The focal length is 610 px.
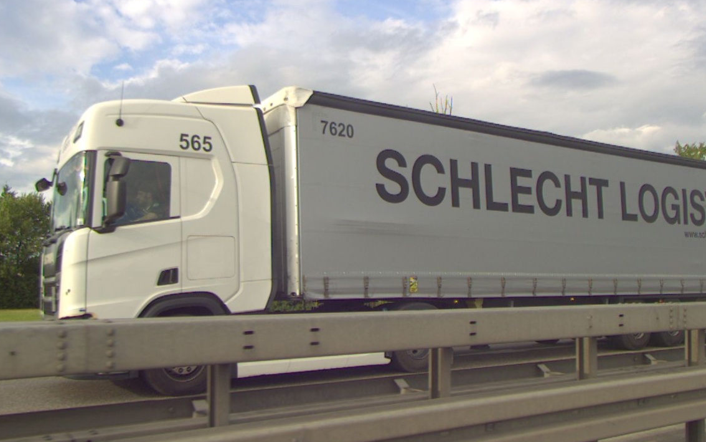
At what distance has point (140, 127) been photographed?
24.3 feet

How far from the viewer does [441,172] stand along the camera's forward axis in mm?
9993

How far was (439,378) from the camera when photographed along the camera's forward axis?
8.34 metres

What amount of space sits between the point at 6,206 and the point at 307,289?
72.0 meters

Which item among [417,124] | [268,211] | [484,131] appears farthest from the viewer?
[484,131]

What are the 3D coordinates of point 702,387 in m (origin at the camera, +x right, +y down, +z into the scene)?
(2.43, 1.12, 4.42)

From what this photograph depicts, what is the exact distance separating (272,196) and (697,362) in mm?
5264

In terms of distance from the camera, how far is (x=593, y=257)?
12155mm

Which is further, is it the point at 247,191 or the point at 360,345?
the point at 247,191

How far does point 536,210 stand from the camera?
1138cm

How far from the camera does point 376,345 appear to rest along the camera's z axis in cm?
301

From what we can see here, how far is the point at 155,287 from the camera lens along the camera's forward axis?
7261mm

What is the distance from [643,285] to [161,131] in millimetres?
10233

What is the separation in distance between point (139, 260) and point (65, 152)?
6.64 feet

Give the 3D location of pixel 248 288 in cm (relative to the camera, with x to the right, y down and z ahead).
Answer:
(-139, 85, 797)

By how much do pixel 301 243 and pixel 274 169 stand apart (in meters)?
1.03

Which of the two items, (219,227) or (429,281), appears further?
(429,281)

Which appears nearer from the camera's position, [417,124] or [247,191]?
[247,191]

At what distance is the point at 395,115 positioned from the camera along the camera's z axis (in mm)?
9572

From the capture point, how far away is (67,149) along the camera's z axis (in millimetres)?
7631

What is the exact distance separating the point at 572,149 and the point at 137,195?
8.40m

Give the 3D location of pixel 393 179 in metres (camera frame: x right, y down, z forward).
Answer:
(0.60, -0.60, 9.46)

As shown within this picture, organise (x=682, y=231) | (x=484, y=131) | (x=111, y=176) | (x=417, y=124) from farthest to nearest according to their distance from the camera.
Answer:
(x=682, y=231) > (x=484, y=131) > (x=417, y=124) > (x=111, y=176)
